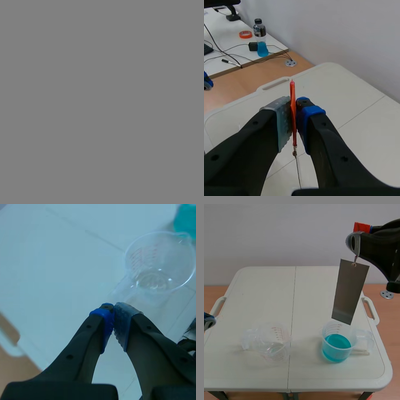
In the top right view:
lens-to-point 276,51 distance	116.3 cm.
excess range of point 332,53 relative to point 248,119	38.2 cm.
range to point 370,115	52.7 cm.
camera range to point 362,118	51.7 cm.
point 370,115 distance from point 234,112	40.8 cm.
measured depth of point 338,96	58.4 cm.
